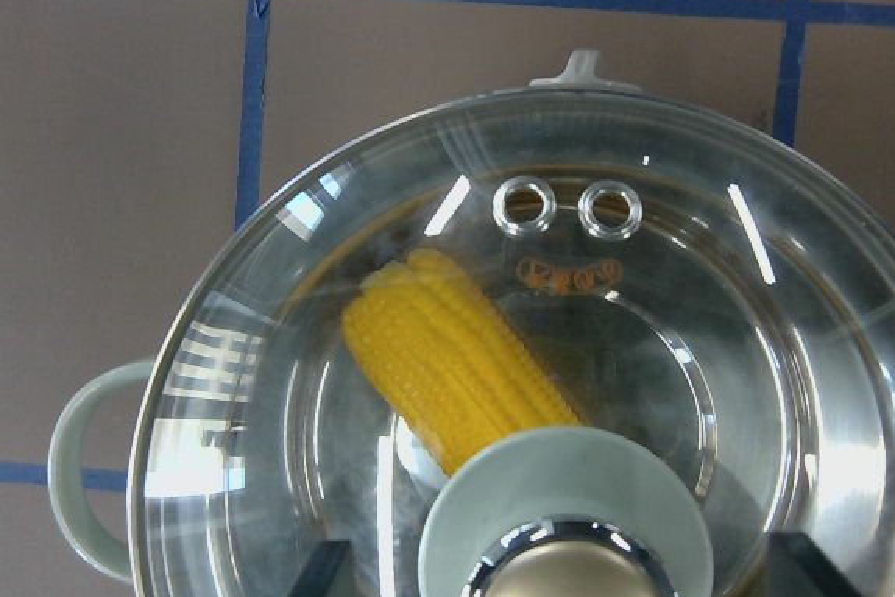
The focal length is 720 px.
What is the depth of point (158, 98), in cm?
33.3
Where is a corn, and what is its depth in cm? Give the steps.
Location: (428, 335)
Opposite edges: (394, 409), (507, 324)
Span in the image = sqrt((507 - 394)^2 + (409 - 324)^2) = 141 px
Physical span ≈ 4.9 cm
Depth = focal length * physical span / span in the image = 720 * 4.9 / 141 = 25.0 cm
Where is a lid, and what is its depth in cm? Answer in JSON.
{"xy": [711, 304], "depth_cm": 27.5}
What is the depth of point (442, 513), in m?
0.17
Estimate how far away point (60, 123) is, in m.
0.34
